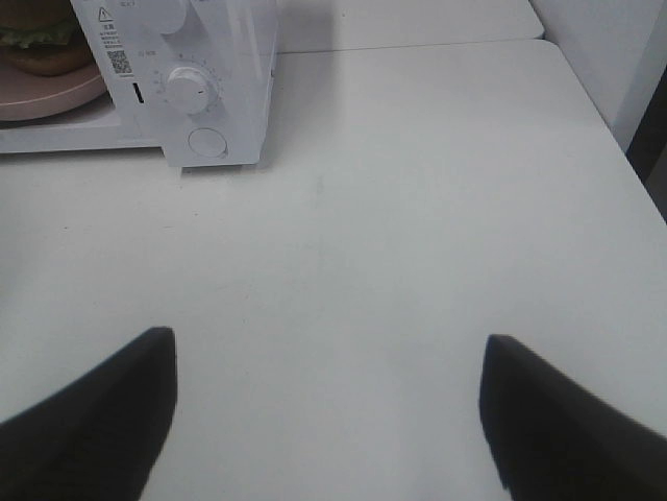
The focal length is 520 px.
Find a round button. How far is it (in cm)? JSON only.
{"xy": [206, 141], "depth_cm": 49.4}
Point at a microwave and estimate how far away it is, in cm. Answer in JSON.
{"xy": [179, 78], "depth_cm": 43.0}
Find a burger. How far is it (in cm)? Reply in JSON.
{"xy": [43, 41], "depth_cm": 52.1}
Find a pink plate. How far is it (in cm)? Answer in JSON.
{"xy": [28, 96], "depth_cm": 51.0}
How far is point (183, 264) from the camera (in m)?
0.458
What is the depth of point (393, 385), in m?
0.371
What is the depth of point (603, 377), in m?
0.361
